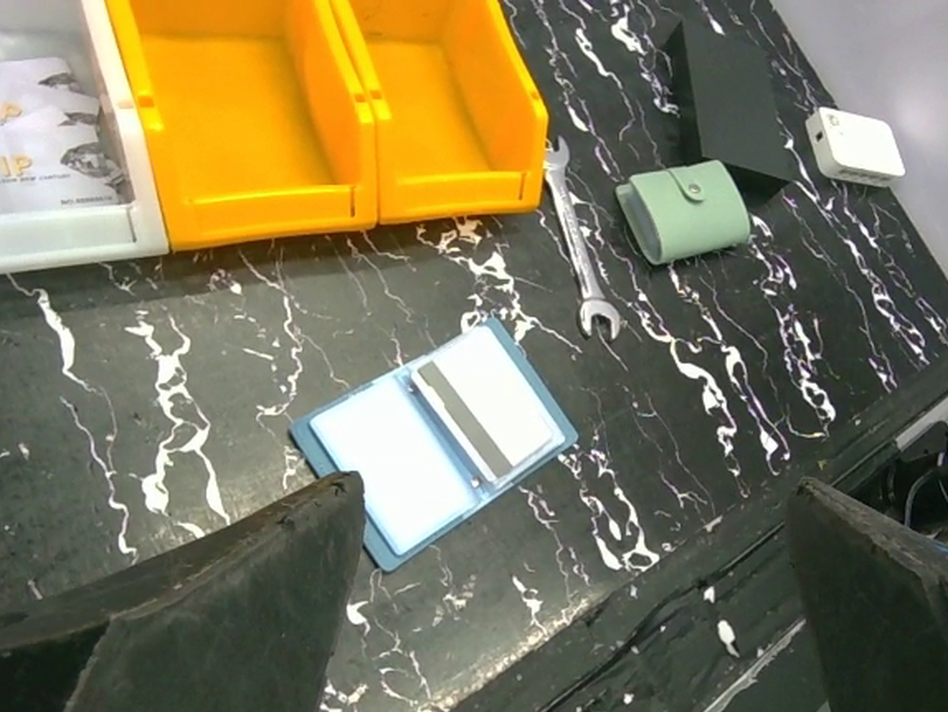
Suppose you drive the end effector forward by 160 millimeters. Would you still come up short of the wrench?
Answer:
yep
What lateral offset separates the wrench from the gripper's fingertips? Give it in mm. Just the number. Positive means left.
Answer:
-14
